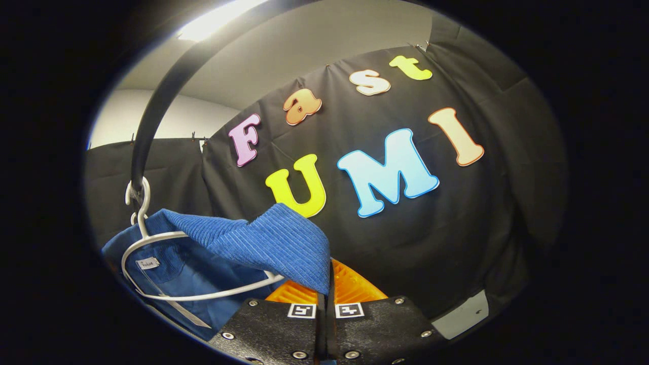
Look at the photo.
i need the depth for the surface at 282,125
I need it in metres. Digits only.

0.939

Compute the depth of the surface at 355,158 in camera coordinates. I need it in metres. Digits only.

0.765

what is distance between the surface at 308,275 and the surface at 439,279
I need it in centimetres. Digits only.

87.8

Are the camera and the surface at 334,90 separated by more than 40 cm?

yes

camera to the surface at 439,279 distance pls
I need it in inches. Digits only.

21.2

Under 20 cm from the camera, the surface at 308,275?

yes

